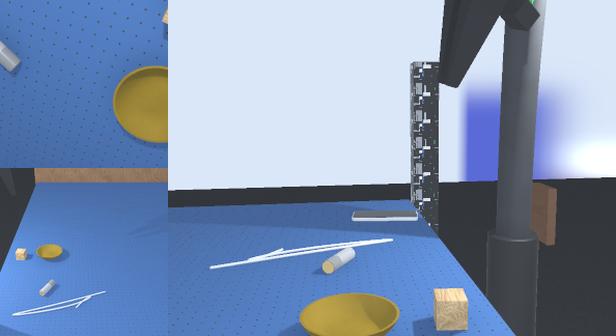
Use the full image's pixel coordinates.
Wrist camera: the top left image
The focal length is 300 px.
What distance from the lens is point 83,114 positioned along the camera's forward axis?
1.394 ft

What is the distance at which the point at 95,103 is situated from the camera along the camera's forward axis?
16.13 inches

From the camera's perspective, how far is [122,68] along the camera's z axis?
37.4 centimetres

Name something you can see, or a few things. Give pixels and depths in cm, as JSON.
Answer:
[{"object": "bowl", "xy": [157, 104], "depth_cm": 37.6}]

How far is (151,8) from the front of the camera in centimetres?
33.2
